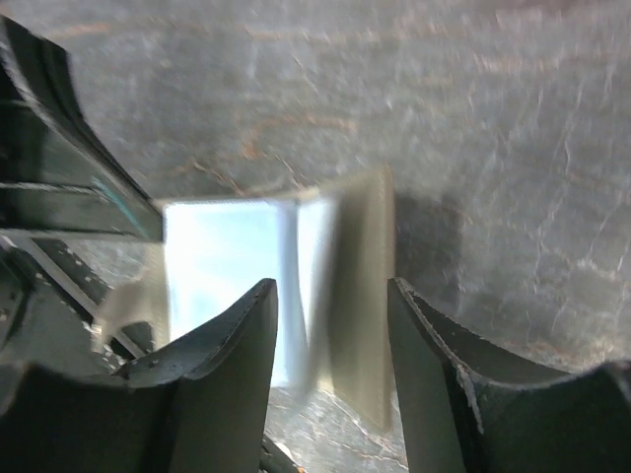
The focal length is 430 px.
need distance pixel (616, 263) to pixel (126, 303)
Measure in cm. A rough figure will do. 22 cm
Please tell me the depth of pixel (352, 59) as seen from the camera. Measure in cm. A rough figure will do. 23 cm
Pixel (283, 25) is how far from the camera? Measure in cm. A rough figure will do. 26 cm
how far away is pixel (341, 152) from the camera in this shot
Measure in cm. A rough figure will do. 23 cm
Tell me the distance from the viewpoint to pixel (412, 249). Measure in cm. A rough figure will do. 21 cm
closest to cam between pixel (616, 263) and pixel (126, 303)? pixel (616, 263)
